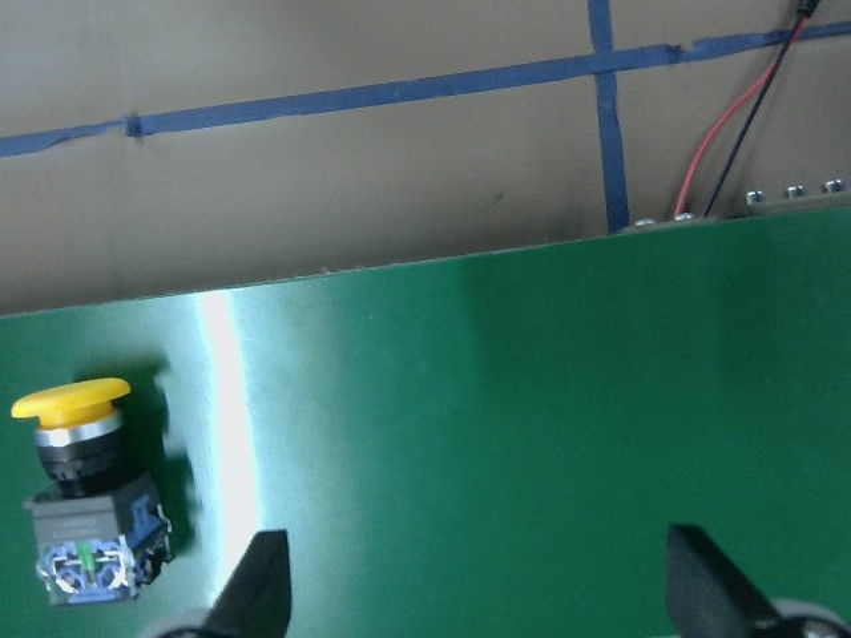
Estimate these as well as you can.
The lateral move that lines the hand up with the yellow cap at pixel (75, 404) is 0.145 metres left.
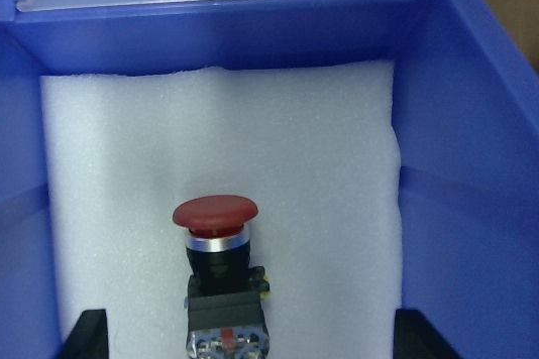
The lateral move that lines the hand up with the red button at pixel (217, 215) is 0.013 metres left.
